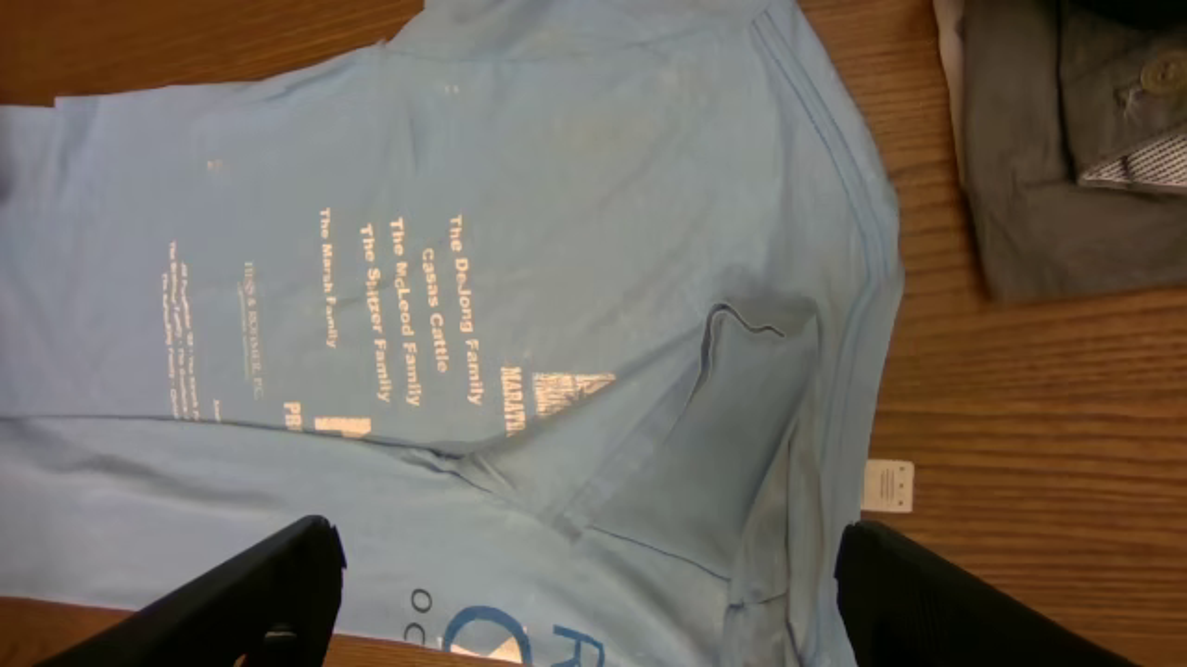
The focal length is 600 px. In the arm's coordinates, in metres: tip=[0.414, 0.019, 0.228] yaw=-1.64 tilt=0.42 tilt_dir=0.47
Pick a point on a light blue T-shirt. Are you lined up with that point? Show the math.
Light blue T-shirt: at (451, 289)
Going straight down, the gripper lands at: (689, 367)
Gap right in the image ≈ -0.139 m
Gap up in the image ≈ 0.041 m
Image right, in the arm's axes = (cos(yaw), sin(yaw)) = (cos(-1.64), sin(-1.64)) = (-0.069, -0.998)
Image up, in the arm's axes = (-sin(yaw), cos(yaw)) = (0.998, -0.069)
Move = gap right × image right + gap up × image up = -0.139 × (-0.069, -0.998) + 0.041 × (0.998, -0.069) = (0.051, 0.136) m
Target = tip + move = (0.414, 0.019) + (0.051, 0.136) = (0.465, 0.155) m
Distance to move = √(0.051² + 0.136²) = 0.145 m
Lined up (within 0.02 m)? 0.145 ≥ 0.02, so no
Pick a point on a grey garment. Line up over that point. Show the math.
Grey garment: at (1072, 239)
Going straight down, the gripper lands at: (689, 367)
Gap right in the image ≈ 0.155 m
Gap up in the image ≈ 0.062 m
Image right, in the arm's axes = (cos(yaw), sin(yaw)) = (cos(-1.64), sin(-1.64)) = (-0.069, -0.998)
Image up, in the arm's axes = (-sin(yaw), cos(yaw)) = (0.998, -0.069)
Move = gap right × image right + gap up × image up = 0.155 × (-0.069, -0.998) + 0.062 × (0.998, -0.069) = (0.051, -0.159) m
Target = tip + move = (0.414, 0.019) + (0.051, -0.159) = (0.465, -0.140) m
Distance to move = √(0.051² + (-0.159)²) = 0.167 m
Lined up already (within 0.02 m)? 0.167 ≥ 0.02, so no
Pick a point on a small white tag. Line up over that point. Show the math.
Small white tag: at (887, 491)
Going straight down, the gripper lands at: (689, 367)
Gap right in the image ≈ 0.100 m
Gap up in the image ≈ -0.060 m
Image right, in the arm's axes = (cos(yaw), sin(yaw)) = (cos(-1.64), sin(-1.64)) = (-0.069, -0.998)
Image up, in the arm's axes = (-sin(yaw), cos(yaw)) = (0.998, -0.069)
Move = gap right × image right + gap up × image up = 0.100 × (-0.069, -0.998) + (-0.060) × (0.998, -0.069) = (-0.067, -0.096) m
Target = tip + move = (0.414, 0.019) + (-0.067, -0.096) = (0.347, -0.077) m
Distance to move = √((-0.067)² + (-0.096)²) = 0.117 m
Lined up already (within 0.02 m)? 0.117 ≥ 0.02, so no
